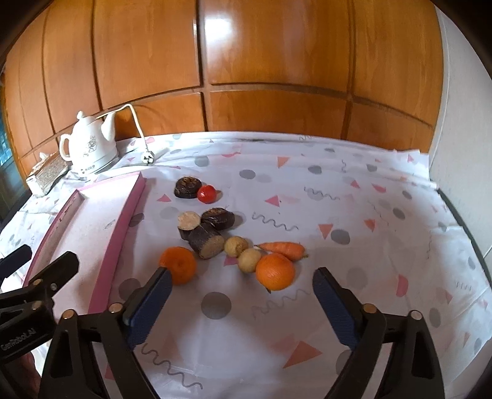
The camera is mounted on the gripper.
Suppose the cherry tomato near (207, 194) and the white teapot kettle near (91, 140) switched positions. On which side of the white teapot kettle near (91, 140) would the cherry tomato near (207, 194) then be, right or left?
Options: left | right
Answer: left
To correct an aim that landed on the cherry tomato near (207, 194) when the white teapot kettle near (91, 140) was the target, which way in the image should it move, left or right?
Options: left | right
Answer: left
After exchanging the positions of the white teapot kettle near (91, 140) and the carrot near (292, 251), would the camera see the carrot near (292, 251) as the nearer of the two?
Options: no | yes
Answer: no
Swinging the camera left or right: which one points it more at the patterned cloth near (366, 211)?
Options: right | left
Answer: right
